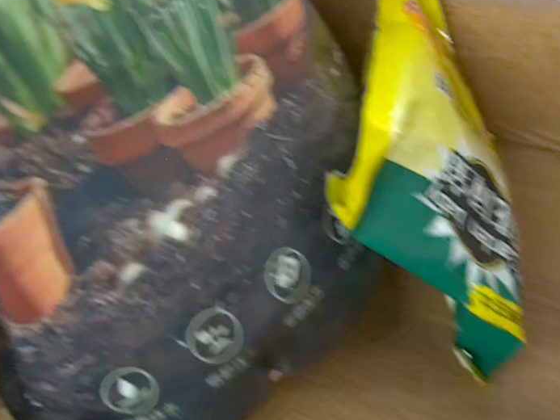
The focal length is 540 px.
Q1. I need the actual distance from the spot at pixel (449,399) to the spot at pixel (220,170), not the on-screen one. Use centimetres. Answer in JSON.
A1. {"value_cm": 12.8}

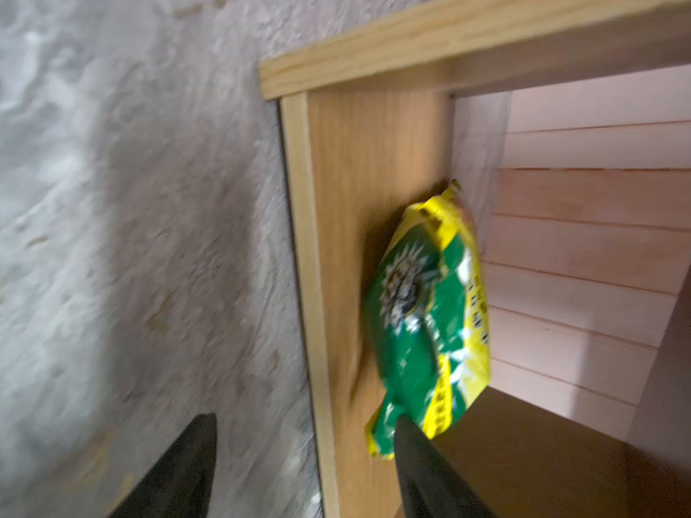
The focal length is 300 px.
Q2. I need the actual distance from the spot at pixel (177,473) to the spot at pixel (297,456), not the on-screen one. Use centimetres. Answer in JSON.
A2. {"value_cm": 11.4}

